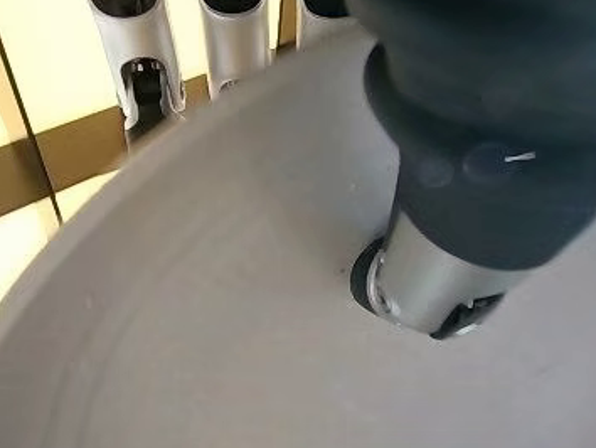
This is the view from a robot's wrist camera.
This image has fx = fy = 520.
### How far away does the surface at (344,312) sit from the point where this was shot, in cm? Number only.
13.0

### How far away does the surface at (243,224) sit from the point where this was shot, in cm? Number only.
10.6

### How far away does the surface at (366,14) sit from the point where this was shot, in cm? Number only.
6.4

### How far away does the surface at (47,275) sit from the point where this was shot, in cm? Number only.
8.6

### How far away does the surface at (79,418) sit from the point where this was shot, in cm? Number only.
11.0

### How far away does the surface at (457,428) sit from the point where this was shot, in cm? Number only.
15.2

